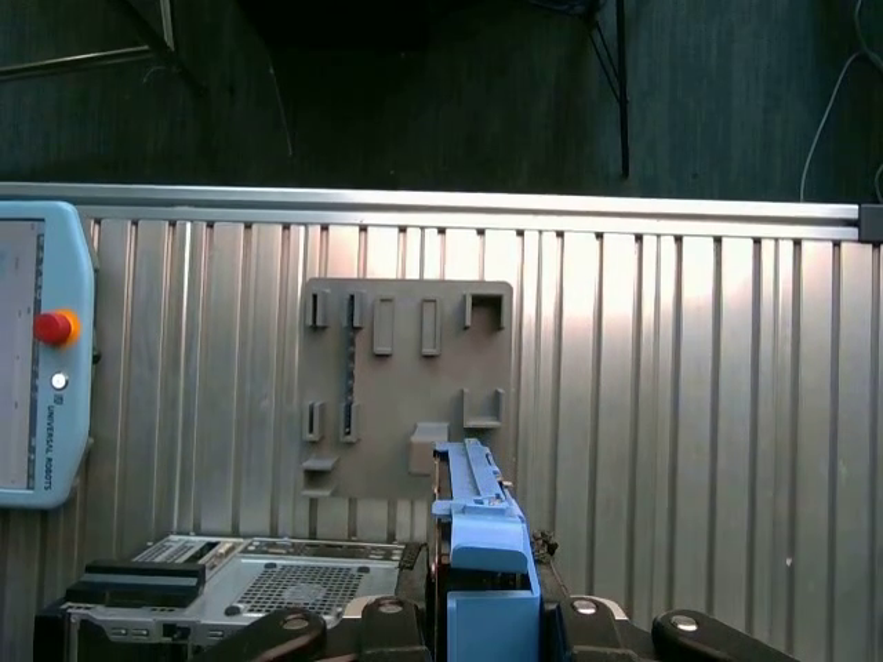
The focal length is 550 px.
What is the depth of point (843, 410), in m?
0.54
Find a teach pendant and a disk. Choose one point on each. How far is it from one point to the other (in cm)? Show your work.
Teach pendant: at (43, 360), depth ≈ 51.2 cm
Disk: at (480, 533), depth ≈ 12.8 cm
Offset across the image ≈ 38.7 cm
Depth offset = 51.2 - 12.8 = 38.4 cm
Straight-line distance = √(offset across the image² + depth offset²) = √(38.7² + 38.4²) = 54.5 cm
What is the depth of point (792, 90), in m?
1.36
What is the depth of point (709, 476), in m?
0.54
